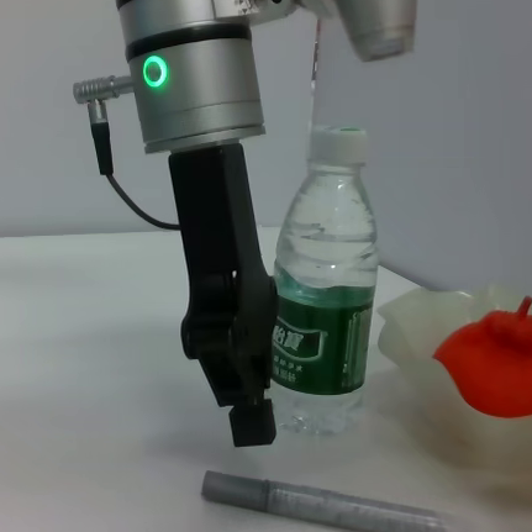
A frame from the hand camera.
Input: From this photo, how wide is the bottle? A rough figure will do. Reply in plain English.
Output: The true width of the bottle is 56mm.
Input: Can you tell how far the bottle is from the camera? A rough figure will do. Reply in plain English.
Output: In this image, the depth of the bottle is roughly 409mm.
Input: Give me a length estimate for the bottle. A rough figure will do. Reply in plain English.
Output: A ruler laid along the bottle would read about 175mm.
